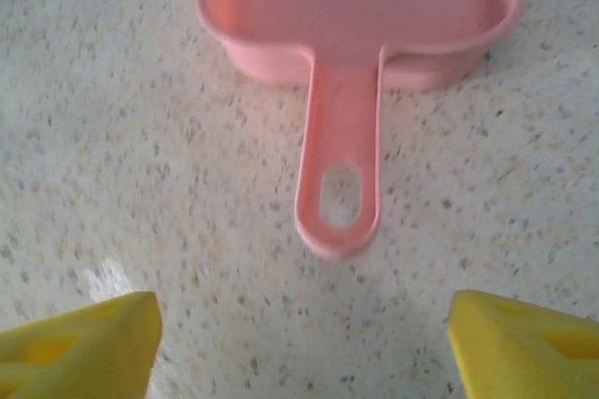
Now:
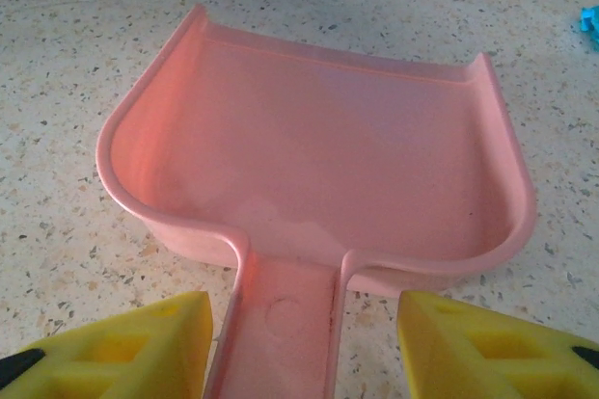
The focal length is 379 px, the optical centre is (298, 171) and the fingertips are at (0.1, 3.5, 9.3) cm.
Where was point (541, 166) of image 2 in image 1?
out of view
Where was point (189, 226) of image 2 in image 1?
[272, 47]
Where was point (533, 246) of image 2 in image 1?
[531, 45]
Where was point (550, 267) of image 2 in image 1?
[543, 59]
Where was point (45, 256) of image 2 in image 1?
[172, 95]
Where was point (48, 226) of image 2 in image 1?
[167, 76]
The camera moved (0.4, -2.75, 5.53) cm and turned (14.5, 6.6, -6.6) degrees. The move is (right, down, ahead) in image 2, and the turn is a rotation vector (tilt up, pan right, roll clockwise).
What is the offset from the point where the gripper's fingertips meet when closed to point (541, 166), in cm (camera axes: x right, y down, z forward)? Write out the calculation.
Same point in image 1: out of view, so can't triangulate
Depth by eye ≈ 15.7 cm
Right of the camera = (x - centre x) × depth / focal length = (541 - 298) × 15.7 / 379 = 10.1 cm
Down from the camera = (y - centre y) × depth / focal length = (166 - 171) × 15.7 / 379 = -0.2 cm
From the fingertips = (right, down, depth) - fingertips = (10.1, -0.2, 15.7) - (0.1, 3.5, 9.3) = (10.0, -3.7, 6.4) cm
Would closing now pinch that exact spot? no
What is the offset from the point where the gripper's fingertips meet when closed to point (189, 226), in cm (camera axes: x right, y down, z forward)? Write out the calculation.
Same point in image 1: (272, 47)
Lens distortion: small
With the camera's turn undone = (272, 47) rotated by (-14.5, -6.6, 6.6) degrees = (238, 142)
Shift in y = 142 - 226 = -84 px
Pixels from centre = 142 - 171 = -29 px
Depth = (focal length × move down - pixels from centre × move ahead) / shift = (379 × (-2.75) - (-29) × 5.53) / (-84) = (-1042.25 - (-160.37)) / (-84) = -881.88 / (-84) = 10.5 cm
Right of the camera = (x - centre x) × depth / focal length = (189 - 298) × 10.5 / 379 = -3.0 cm
Down from the camera = (y - centre y) × depth / focal length = (226 - 171) × 10.5 / 379 = 1.5 cm
From the fingertips = (right, down, depth) - fingertips = (-3.0, 1.5, 10.5) - (0.1, 3.5, 9.3) = (-3.1, -2.0, 1.2) cm
Would closing now pinch that exact spot? no
